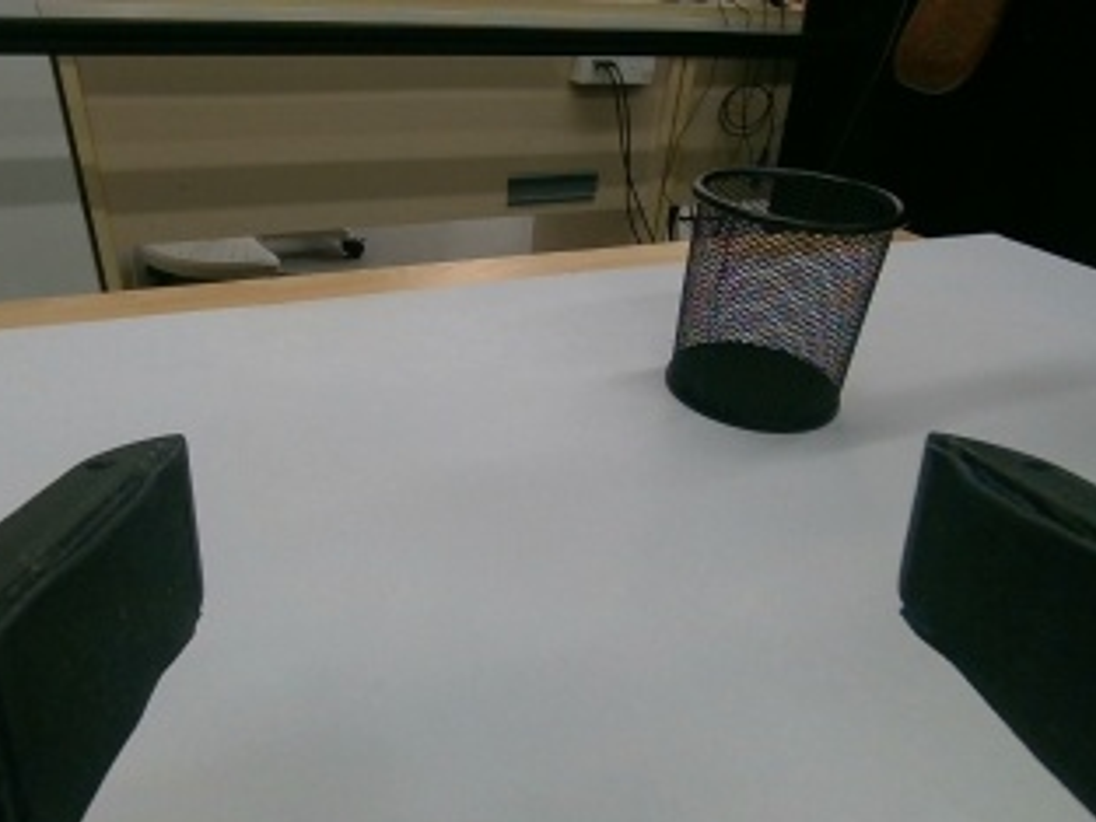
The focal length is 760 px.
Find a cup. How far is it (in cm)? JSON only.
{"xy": [793, 229], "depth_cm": 30.0}
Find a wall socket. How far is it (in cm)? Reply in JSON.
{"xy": [639, 75], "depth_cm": 153.1}
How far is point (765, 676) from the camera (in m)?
0.224
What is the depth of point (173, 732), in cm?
20.0
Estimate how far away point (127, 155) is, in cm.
130.0
